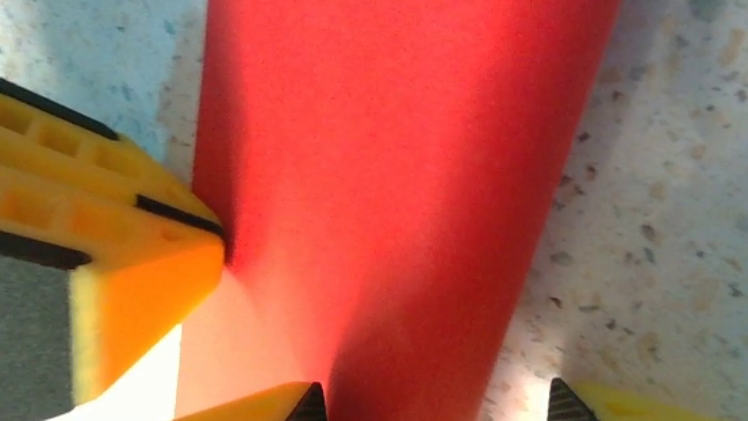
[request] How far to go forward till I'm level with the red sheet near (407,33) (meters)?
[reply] Around 0.016m to go.
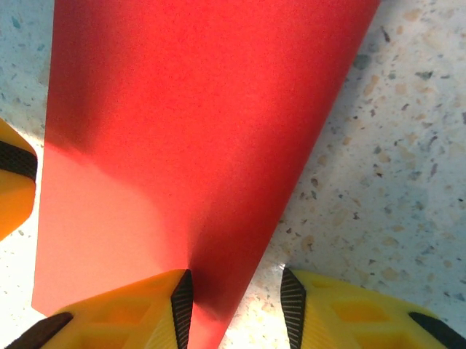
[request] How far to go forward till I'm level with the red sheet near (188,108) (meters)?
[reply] Around 0.017m to go.
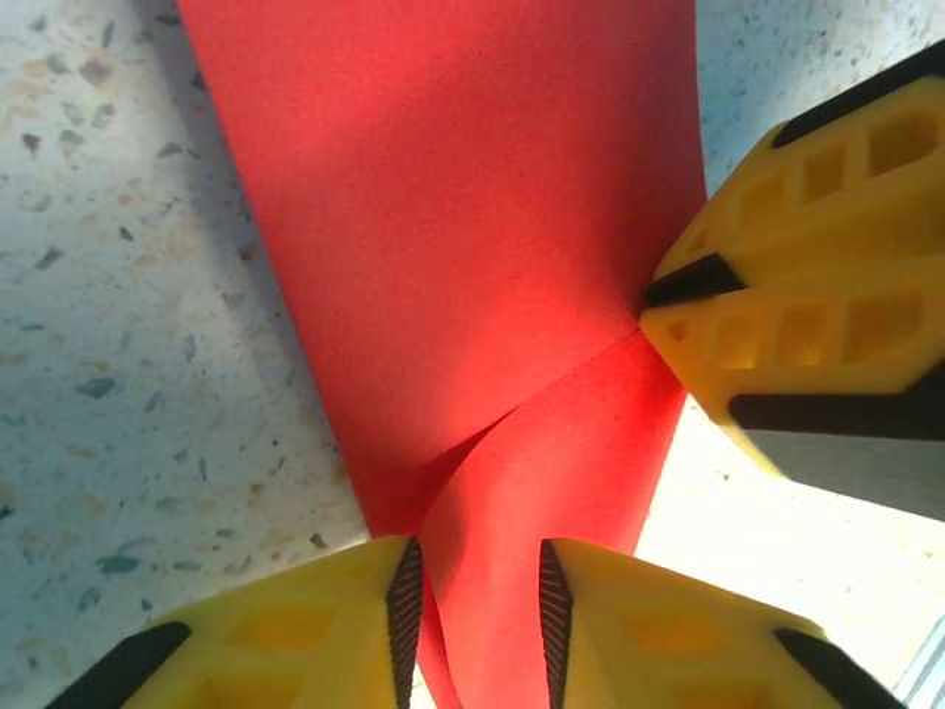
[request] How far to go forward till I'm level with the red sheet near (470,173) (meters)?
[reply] Around 0.035m to go.
